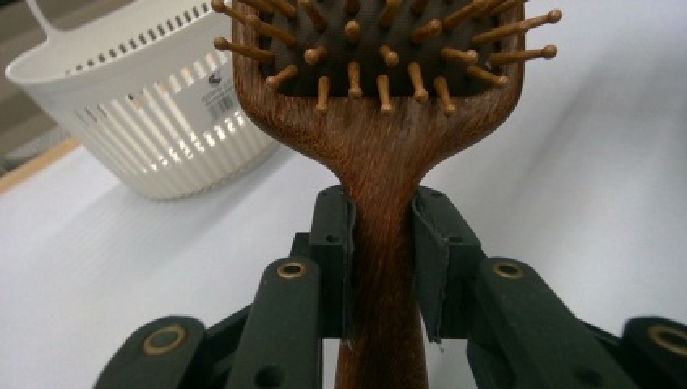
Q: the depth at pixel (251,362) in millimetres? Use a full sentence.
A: The z-distance from the camera to pixel (251,362) is 49 millimetres.
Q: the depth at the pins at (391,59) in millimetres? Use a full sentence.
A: The z-distance from the camera to the pins at (391,59) is 83 millimetres.
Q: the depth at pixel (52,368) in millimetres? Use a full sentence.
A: The z-distance from the camera to pixel (52,368) is 181 millimetres.
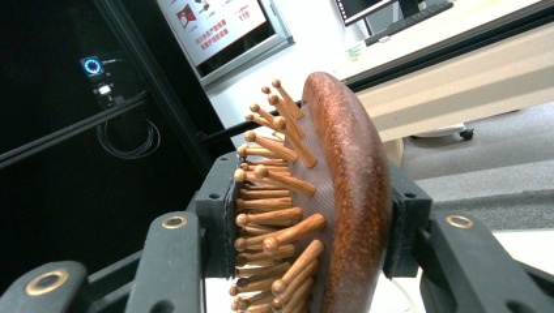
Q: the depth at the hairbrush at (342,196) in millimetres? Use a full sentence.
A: The z-distance from the camera to the hairbrush at (342,196) is 69 millimetres.
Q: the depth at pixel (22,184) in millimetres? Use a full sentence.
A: The z-distance from the camera to pixel (22,184) is 1006 millimetres.
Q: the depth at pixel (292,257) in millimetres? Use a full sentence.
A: The z-distance from the camera to pixel (292,257) is 87 millimetres.
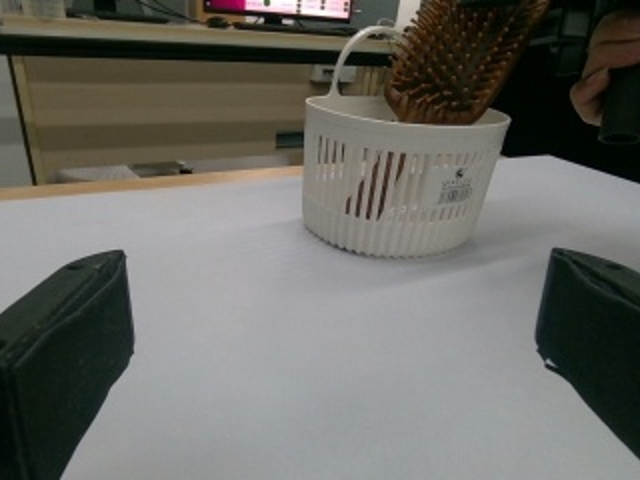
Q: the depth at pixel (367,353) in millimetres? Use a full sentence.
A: The z-distance from the camera to pixel (367,353) is 232 millimetres.
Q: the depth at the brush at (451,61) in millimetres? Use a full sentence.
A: The z-distance from the camera to the brush at (451,61) is 326 millimetres.
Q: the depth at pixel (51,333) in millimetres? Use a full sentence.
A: The z-distance from the camera to pixel (51,333) is 60 millimetres.
